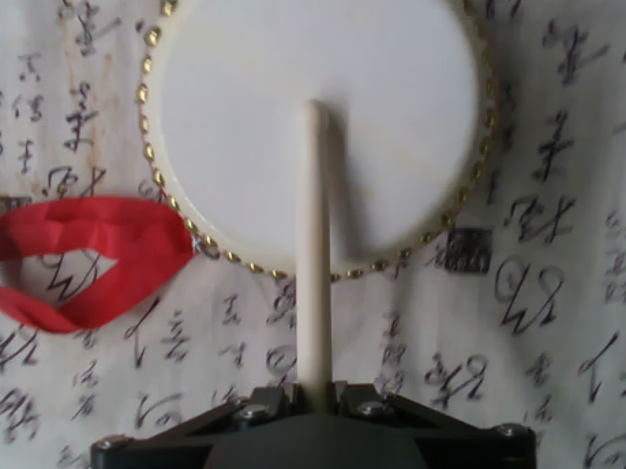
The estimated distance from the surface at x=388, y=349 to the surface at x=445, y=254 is 75 millimeters.
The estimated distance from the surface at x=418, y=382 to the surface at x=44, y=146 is 289 millimeters.
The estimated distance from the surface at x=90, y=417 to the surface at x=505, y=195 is 317 millimeters.
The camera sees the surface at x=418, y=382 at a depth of 413 millimeters.
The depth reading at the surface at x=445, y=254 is 394 millimeters.
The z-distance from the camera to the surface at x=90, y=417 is 433 millimeters.
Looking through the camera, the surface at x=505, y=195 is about 387 millimeters away.
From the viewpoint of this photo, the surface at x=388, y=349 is 410 millimeters away.
